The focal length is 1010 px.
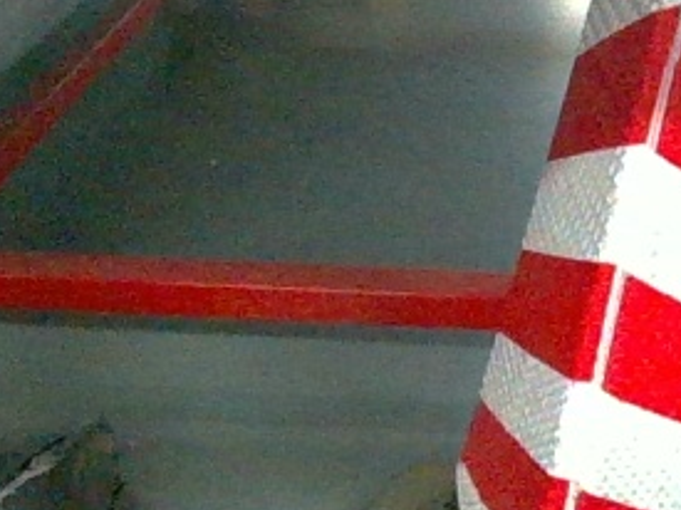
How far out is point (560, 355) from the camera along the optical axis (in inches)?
21.18

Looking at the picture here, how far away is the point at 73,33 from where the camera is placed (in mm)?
1724

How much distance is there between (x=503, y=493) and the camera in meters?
0.620

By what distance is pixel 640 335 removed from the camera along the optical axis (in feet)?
1.625

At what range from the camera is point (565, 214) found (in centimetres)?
53.6

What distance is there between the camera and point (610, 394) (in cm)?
50.9

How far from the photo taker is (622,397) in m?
0.510

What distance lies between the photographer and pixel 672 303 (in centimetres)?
48.9
